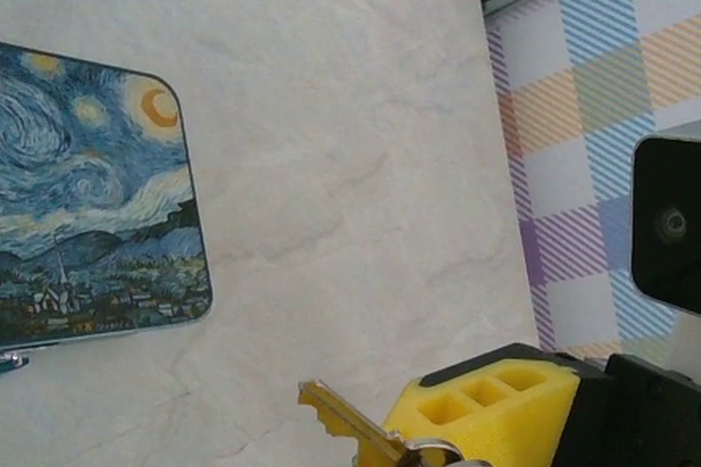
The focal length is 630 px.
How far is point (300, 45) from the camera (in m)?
0.512
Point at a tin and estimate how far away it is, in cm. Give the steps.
Position in the image: (57, 194)
Edge pixels: (72, 57), (72, 340)
Size in the image = 340 - 57 = 283 px
True size ≈ 13.1 cm
Depth = focal length · true size / size in the image = 630 · 13.1 / 283 = 29.2 cm
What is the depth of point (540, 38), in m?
0.812
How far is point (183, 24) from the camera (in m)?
0.424
